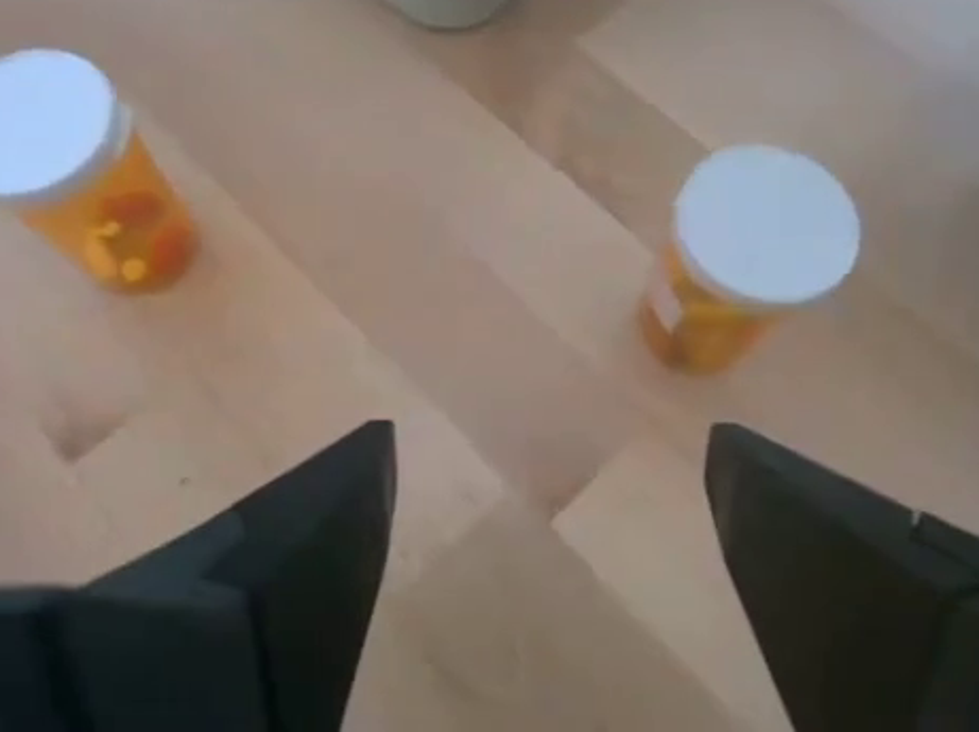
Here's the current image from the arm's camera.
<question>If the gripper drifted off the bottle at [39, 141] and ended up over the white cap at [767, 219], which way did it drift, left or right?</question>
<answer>right</answer>
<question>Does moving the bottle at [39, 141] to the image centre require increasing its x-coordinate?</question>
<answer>yes</answer>
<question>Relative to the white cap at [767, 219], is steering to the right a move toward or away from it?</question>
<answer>toward</answer>
